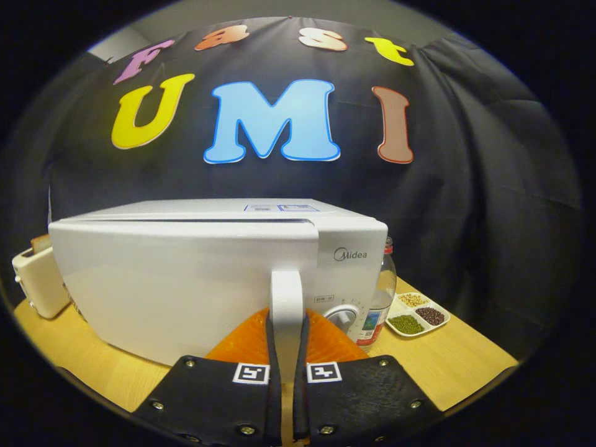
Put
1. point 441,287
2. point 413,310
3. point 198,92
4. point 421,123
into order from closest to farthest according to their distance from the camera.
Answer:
point 413,310 < point 198,92 < point 421,123 < point 441,287

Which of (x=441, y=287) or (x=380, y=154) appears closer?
(x=380, y=154)

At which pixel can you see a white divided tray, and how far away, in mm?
[417,315], 319 mm

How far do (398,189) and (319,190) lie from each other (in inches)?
9.77

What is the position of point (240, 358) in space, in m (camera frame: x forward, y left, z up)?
(0.076, 0.027, -0.076)

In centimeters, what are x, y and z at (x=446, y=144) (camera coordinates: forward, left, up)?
(52.4, -52.6, 32.3)

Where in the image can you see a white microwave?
(347,248)

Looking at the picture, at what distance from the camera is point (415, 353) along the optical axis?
0.762ft

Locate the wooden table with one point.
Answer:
(456, 366)

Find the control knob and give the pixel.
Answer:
(343, 318)

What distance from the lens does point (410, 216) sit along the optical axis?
571mm

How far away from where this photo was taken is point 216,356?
76mm

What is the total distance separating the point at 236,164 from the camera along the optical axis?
0.48 meters

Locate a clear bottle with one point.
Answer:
(380, 298)

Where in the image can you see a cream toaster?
(38, 282)

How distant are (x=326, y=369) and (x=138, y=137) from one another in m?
0.71

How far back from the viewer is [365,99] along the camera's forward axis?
48.5 cm

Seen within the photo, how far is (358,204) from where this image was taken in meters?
0.54

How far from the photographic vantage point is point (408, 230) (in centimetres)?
58.0

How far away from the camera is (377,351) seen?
0.26m

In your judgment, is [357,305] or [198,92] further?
[198,92]

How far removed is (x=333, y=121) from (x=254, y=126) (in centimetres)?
20.9

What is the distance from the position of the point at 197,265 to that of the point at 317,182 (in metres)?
0.42
